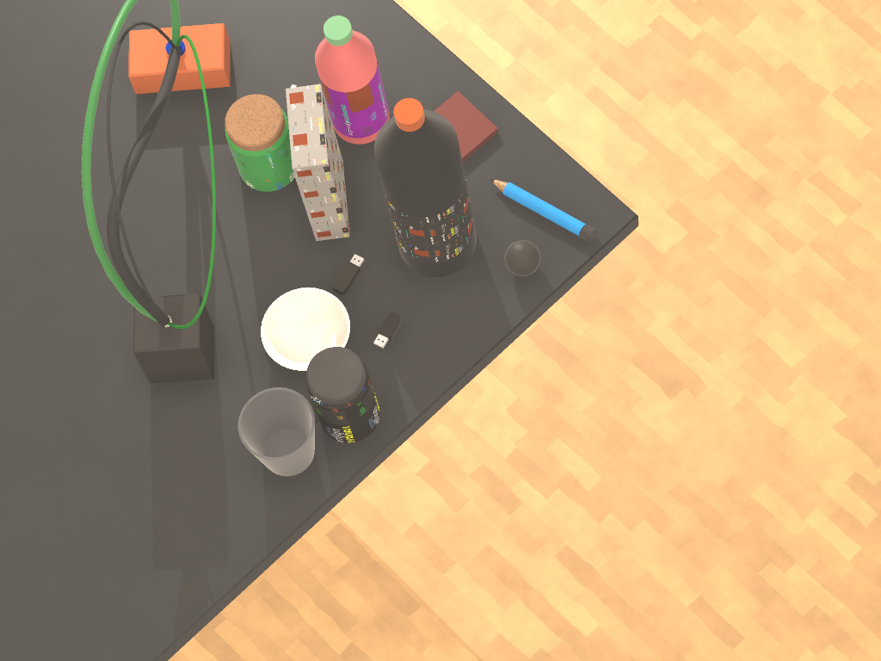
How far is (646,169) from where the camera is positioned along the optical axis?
3521 mm

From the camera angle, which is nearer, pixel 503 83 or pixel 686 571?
pixel 686 571

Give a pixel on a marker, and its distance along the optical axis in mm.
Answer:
(545,210), 2763 mm

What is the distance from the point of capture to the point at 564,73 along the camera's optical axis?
11.789ft

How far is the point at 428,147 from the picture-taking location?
99.34 inches

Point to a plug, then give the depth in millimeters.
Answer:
(348, 274), 2760 millimeters

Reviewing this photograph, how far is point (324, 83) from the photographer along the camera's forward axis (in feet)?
8.938

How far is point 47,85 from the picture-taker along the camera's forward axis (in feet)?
9.524

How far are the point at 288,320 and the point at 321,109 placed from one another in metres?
0.251

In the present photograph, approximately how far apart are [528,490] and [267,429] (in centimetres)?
74.0

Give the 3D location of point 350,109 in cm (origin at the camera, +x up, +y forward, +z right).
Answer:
(24.6, 275.7, -10.0)

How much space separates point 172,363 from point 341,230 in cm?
24.7

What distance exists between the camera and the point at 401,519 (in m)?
3.351

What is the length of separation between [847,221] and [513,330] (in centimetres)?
89.3

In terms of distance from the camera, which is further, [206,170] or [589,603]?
[589,603]

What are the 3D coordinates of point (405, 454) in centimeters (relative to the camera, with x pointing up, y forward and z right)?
(-17.0, 338.7, -4.8)

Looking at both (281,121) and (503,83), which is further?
(503,83)

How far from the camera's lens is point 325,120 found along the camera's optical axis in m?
2.661

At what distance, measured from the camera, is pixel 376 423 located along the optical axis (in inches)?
105.72
